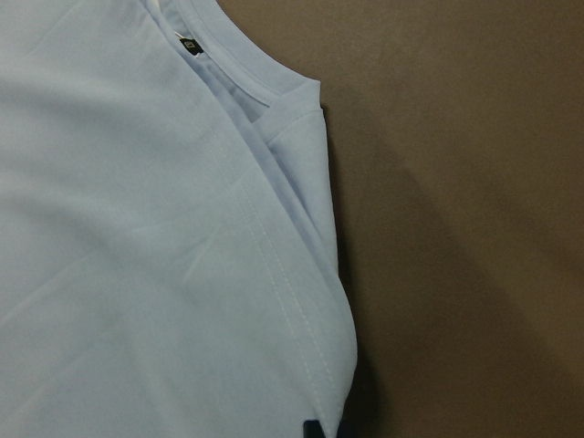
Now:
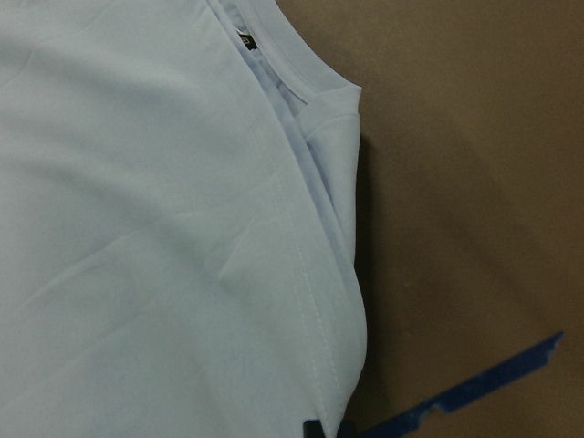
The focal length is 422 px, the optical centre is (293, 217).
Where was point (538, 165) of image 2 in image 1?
out of view
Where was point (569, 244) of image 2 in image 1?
out of view
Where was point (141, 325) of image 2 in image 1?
out of view
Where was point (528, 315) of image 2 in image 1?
out of view
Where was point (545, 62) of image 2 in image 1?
out of view
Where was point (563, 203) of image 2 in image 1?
out of view
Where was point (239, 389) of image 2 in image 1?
out of view
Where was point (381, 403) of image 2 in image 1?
out of view
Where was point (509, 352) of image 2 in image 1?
out of view
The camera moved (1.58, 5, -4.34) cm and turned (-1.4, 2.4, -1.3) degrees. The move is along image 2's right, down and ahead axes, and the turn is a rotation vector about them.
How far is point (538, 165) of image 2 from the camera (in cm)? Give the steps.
In image 1: out of view, so can't triangulate
Depth by eye ≈ 21.9 cm
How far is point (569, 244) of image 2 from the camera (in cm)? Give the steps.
In image 1: out of view, so can't triangulate
Depth by eye ≈ 20.8 cm
